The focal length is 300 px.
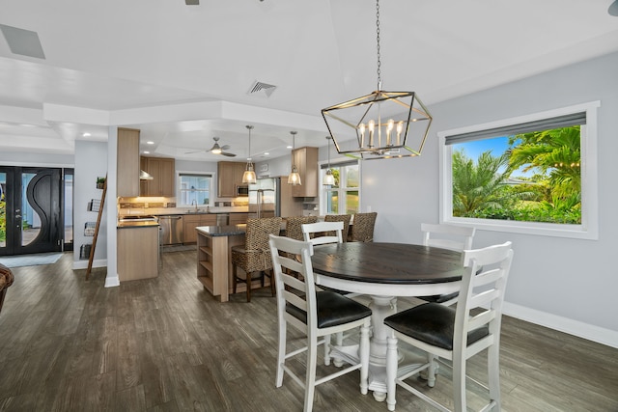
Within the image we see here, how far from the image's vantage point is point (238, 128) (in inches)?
183

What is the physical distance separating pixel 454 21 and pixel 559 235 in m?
2.24

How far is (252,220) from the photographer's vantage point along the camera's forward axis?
354 centimetres

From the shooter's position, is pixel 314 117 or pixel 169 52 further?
pixel 314 117

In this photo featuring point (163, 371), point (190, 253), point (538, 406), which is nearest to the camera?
point (538, 406)

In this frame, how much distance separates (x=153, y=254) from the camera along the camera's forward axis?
4.82 meters

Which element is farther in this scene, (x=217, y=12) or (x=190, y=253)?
(x=190, y=253)

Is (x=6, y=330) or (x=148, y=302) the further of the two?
(x=148, y=302)

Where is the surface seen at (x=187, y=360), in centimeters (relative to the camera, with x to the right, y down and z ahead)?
(-95, 121, 238)

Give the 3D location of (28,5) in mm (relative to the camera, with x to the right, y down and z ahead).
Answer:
(-2162, -1548, 2334)

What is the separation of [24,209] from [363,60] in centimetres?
774

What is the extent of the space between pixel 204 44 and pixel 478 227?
361 centimetres

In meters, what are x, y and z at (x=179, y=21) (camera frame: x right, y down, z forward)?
(-1.16, -1.65, 2.71)

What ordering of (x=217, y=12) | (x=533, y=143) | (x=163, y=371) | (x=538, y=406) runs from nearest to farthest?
1. (x=538, y=406)
2. (x=163, y=371)
3. (x=217, y=12)
4. (x=533, y=143)

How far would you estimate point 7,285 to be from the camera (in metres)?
1.41

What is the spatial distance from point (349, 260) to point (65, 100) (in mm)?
4251

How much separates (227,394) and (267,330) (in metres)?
0.96

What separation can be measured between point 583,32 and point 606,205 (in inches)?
56.9

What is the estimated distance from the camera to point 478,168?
3.81 m

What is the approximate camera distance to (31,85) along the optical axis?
3.43m

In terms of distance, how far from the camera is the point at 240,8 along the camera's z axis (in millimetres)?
2654

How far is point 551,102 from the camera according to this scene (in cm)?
296

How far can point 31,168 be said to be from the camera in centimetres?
661
